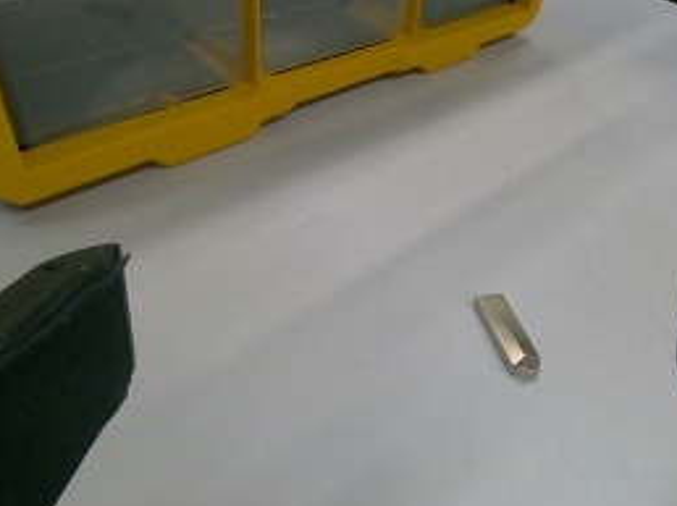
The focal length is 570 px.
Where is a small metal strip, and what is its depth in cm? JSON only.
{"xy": [515, 350], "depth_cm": 21.4}
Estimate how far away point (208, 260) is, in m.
0.24
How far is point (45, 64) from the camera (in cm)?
22.8
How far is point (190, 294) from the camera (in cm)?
22.2
